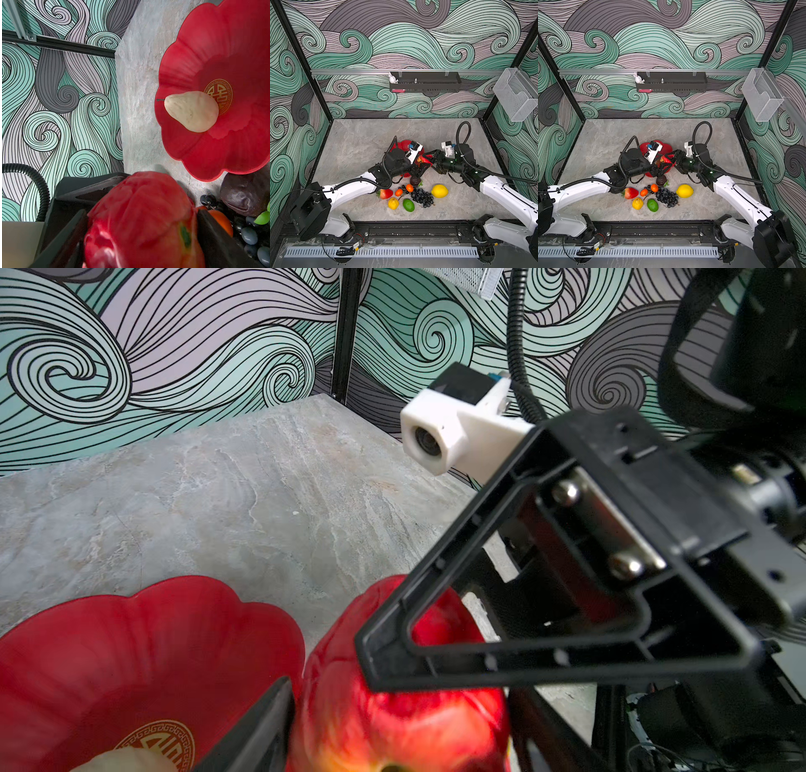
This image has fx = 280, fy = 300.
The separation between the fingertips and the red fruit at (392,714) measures 25mm.
